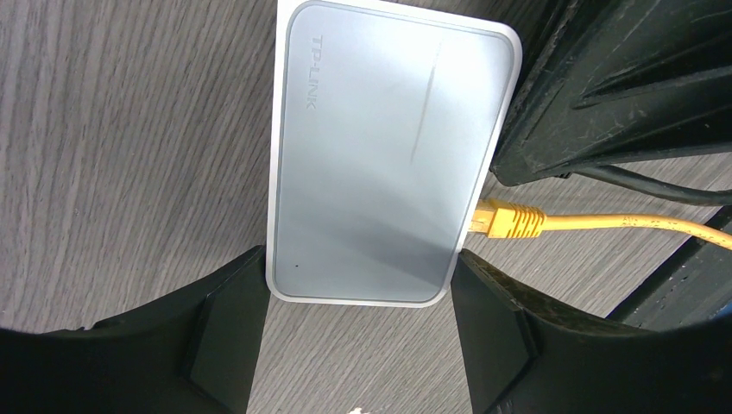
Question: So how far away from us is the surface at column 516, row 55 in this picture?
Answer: roughly 10.3 centimeters

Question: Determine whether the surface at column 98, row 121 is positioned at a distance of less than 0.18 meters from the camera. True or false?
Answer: true

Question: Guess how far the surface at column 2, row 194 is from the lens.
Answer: roughly 12.5 centimeters

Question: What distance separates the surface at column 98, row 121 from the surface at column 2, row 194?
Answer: roughly 4.4 centimeters

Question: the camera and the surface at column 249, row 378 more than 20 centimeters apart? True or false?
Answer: false

